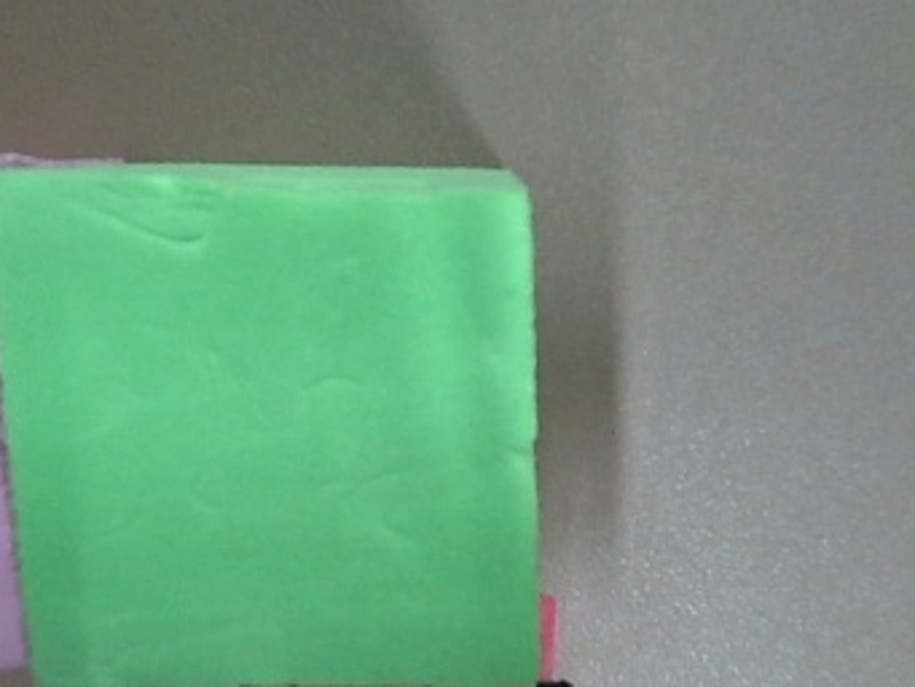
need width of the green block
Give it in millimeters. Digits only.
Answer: 59
